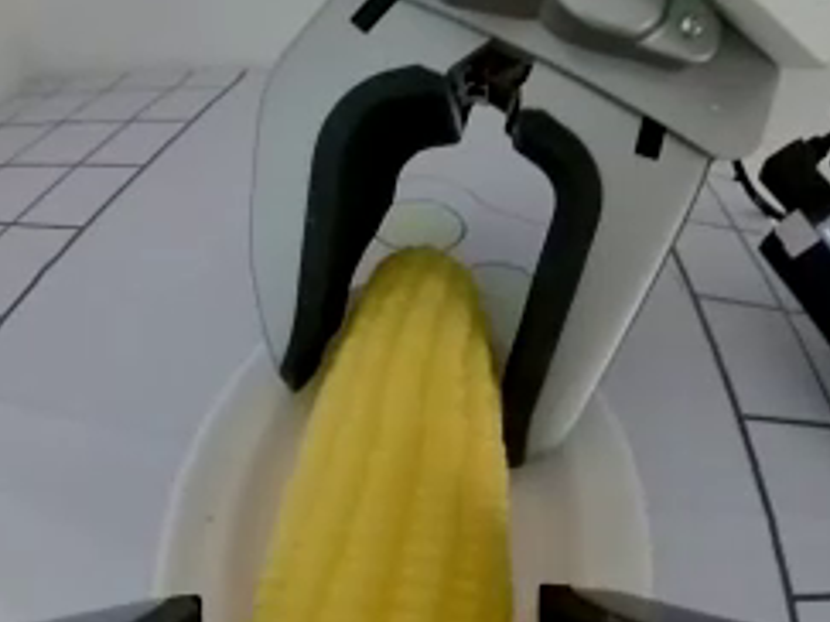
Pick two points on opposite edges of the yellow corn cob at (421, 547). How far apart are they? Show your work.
Physical size ≈ 4.2 cm
Endpoints: (281, 513), (510, 570)
Size in the image = √((510 - 281)² + (570 - 513)²) = 236 px
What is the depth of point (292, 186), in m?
0.129
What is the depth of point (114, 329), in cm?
19.2
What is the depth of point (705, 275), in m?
0.217
